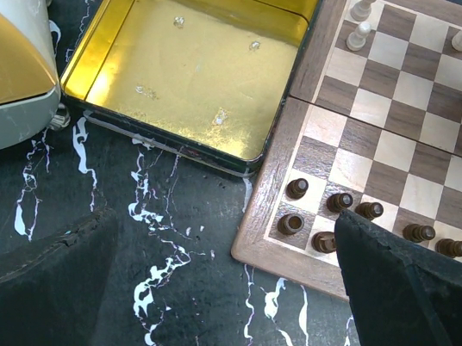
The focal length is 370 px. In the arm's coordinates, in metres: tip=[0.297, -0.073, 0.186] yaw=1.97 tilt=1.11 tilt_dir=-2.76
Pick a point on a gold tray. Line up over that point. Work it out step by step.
Gold tray: at (183, 60)
Where the gripper would land: (223, 239)
Offset right in the picture ≈ -0.037 m
Offset up in the picture ≈ 0.163 m
Picture right, in the arm's axes = (cos(yaw), sin(yaw)) = (cos(1.97), sin(1.97)) = (-0.389, 0.921)
Picture up, in the arm's axes = (-sin(yaw), cos(yaw)) = (-0.921, -0.389)
Move = offset right × picture right + offset up × picture up = -0.037 × (-0.389, 0.921) + 0.163 × (-0.921, -0.389) = (-0.136, -0.097) m
New position = tip + move = (0.297, -0.073) + (-0.136, -0.097) = (0.161, -0.170) m
Length of the move = √((-0.136)² + (-0.097)²) = 0.167 m
Lined up before the move (within 0.02 m)? 0.167 ≥ 0.02, so no
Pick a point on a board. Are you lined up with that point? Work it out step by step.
Board: at (391, 134)
Where the gripper would land: (223, 239)
Offset right in the picture ≈ 0.141 m
Offset up in the picture ≈ 0.085 m
Picture right, in the arm's axes = (cos(yaw), sin(yaw)) = (cos(1.97), sin(1.97)) = (-0.389, 0.921)
Picture up, in the arm's axes = (-sin(yaw), cos(yaw)) = (-0.921, -0.389)
Move = offset right × picture right + offset up × picture up = 0.141 × (-0.389, 0.921) + 0.085 × (-0.921, -0.389) = (-0.133, 0.097) m
New position = tip + move = (0.297, -0.073) + (-0.133, 0.097) = (0.164, 0.024) m
Length of the move = √((-0.133)² + 0.097²) = 0.165 m
Lined up (within 0.02 m)? 0.165 ≥ 0.02, so no
